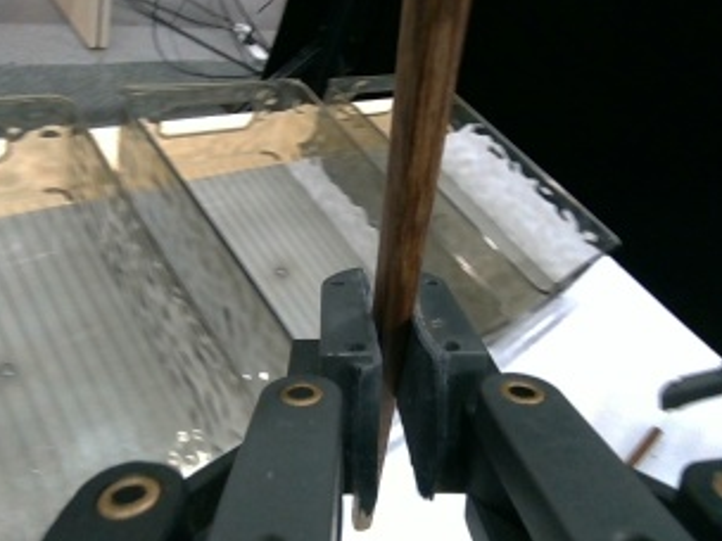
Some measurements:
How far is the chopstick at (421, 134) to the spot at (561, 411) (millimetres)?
Close to 41 millimetres.
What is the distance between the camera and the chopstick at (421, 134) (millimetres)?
Looks like 69 millimetres.
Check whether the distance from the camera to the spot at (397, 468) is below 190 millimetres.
no
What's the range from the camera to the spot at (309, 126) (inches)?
About 16.9 inches.
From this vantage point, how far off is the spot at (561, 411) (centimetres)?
That's 6.8 centimetres.
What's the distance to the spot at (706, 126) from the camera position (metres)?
I'd estimate 0.894 metres.
